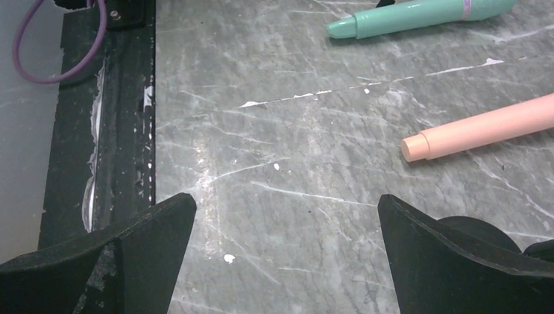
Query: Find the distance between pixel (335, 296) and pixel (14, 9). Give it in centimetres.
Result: 58.9
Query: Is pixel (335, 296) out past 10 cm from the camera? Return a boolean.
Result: True
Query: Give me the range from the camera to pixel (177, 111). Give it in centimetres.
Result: 39.8
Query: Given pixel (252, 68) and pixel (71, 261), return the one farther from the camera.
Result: pixel (252, 68)
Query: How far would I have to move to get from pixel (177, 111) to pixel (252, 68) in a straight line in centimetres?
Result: 10.6
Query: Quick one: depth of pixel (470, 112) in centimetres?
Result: 35.9
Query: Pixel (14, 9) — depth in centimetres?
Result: 49.3
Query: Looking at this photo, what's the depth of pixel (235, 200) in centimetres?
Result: 34.3
